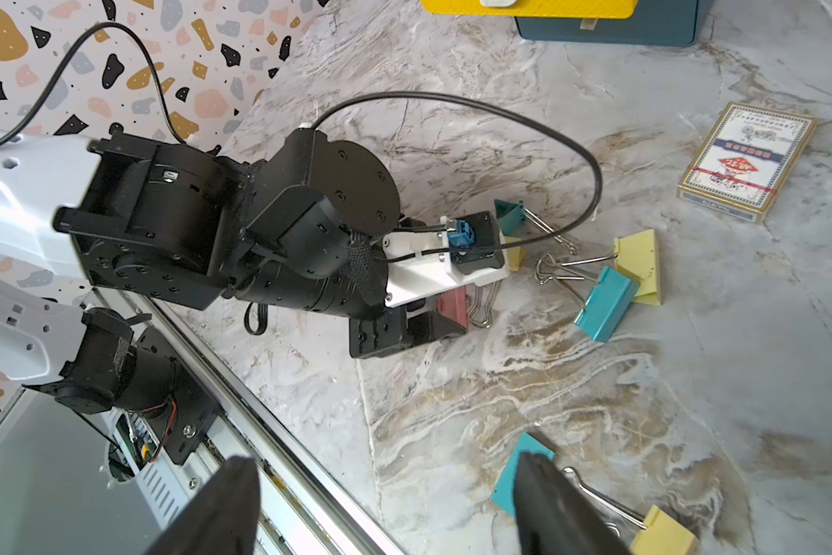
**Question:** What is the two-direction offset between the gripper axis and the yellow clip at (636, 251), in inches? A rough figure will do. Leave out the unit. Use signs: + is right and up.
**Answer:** (+8, -3)

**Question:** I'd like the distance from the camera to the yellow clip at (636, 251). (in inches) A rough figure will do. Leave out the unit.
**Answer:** 14

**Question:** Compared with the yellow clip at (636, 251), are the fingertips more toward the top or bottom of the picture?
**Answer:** bottom

